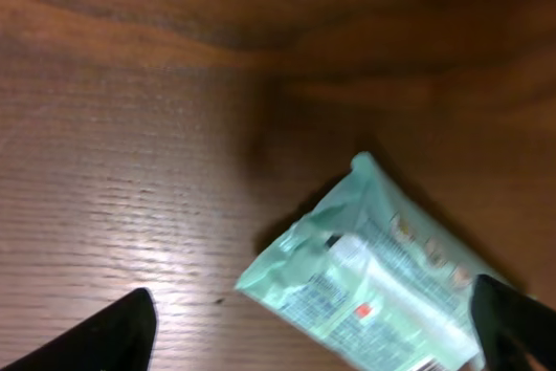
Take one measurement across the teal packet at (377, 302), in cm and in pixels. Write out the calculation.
Real size ~ 7.7 cm
Endpoints: (334, 350), (445, 230)
Size in the image = sqrt((445 - 334)**2 + (350 - 230)**2) = 163 px
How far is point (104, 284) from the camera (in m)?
0.155
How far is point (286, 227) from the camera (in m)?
0.159
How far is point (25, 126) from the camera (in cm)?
13.5
